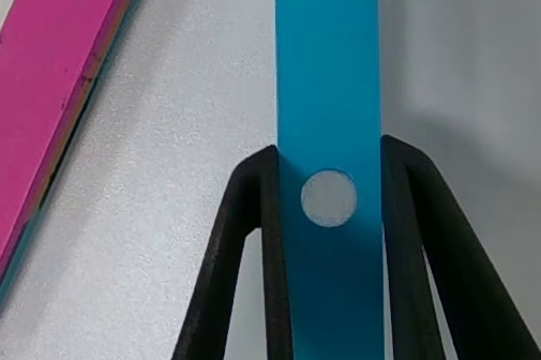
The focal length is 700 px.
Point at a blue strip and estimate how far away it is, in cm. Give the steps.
Position in the image: (328, 40)
Edge pixels: (278, 185), (380, 180)
Apparent size = √((380 - 278)² + (185 - 180)²) = 102 px
Actual size ≈ 1.8 cm
Distance from the camera = focal length · actual size / apparent size = 700 · 1.8 / 102 = 12.4 cm
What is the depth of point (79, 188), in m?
0.152
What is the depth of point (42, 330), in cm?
15.5
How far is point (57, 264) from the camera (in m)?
0.154
